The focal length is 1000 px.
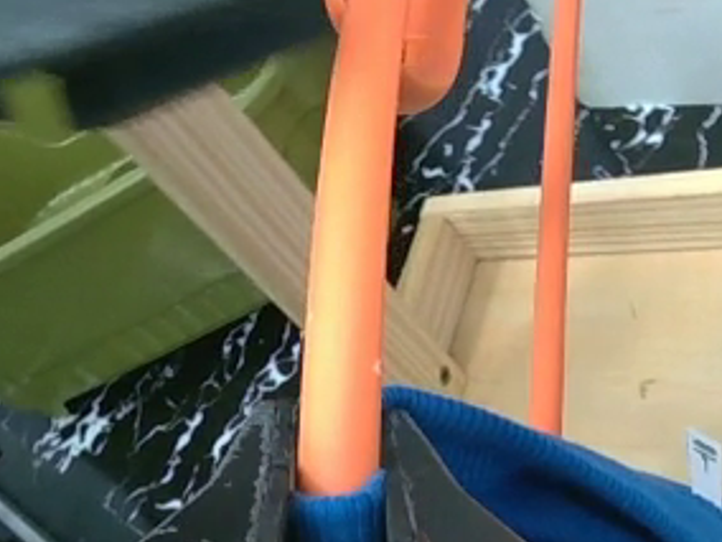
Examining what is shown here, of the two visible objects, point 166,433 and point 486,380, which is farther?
point 166,433

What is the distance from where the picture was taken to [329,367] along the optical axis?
118 mm

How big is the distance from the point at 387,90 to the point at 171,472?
554 mm

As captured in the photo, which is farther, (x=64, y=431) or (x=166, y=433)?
(x=64, y=431)

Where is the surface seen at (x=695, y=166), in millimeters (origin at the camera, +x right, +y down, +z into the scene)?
(192, -60, 575)

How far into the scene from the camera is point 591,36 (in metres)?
0.593

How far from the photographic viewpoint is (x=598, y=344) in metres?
0.530

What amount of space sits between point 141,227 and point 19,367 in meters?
0.173

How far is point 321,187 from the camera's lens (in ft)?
0.420

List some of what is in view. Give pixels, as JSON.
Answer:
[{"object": "orange hanger", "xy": [347, 309]}]

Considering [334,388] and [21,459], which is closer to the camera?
[334,388]

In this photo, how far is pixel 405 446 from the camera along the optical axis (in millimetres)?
120

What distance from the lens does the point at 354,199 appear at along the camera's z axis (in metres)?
0.126

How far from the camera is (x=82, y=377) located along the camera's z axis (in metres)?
0.708

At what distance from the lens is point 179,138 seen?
0.384 meters

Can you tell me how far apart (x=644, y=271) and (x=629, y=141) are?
4.19 inches

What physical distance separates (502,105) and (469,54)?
71mm

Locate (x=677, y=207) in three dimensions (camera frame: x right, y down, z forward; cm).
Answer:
(16.2, -3.2, 51.2)
